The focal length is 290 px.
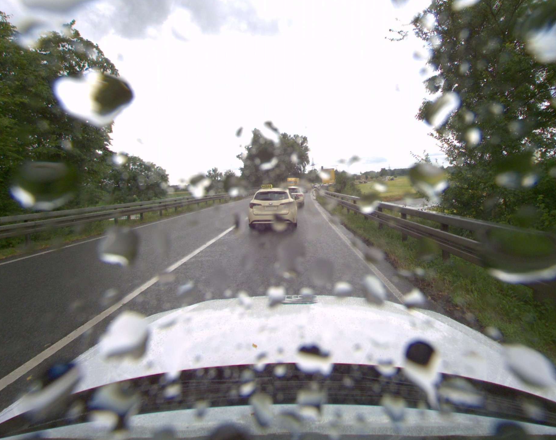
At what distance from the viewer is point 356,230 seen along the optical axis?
29.9 ft

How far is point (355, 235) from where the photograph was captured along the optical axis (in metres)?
8.74

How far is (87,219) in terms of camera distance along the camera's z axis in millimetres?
10186

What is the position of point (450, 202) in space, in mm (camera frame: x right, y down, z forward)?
(4624, -469, 7670)

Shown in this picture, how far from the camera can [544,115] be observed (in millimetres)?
7349

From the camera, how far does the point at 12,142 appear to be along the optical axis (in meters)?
9.73

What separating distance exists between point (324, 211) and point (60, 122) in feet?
42.9

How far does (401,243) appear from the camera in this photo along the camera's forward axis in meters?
6.59

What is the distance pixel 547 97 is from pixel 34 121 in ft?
58.4

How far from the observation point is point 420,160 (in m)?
7.89

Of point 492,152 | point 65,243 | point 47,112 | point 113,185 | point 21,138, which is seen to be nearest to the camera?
point 492,152

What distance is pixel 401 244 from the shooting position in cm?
654

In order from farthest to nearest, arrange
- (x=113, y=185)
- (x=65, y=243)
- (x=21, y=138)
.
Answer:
(x=113, y=185) > (x=21, y=138) > (x=65, y=243)

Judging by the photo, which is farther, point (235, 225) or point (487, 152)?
point (235, 225)

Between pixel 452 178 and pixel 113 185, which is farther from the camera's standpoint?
pixel 113 185

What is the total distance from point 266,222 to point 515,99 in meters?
8.44

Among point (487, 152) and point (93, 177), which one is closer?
point (487, 152)

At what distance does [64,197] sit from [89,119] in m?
3.65

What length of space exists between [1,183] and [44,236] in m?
2.27

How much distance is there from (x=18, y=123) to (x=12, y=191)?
8.66 feet

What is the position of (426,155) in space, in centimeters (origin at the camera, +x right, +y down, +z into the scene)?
(393, -169, 747)

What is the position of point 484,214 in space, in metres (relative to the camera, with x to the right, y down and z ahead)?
(5.85, -0.18, 8.11)

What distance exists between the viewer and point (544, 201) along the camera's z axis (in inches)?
225
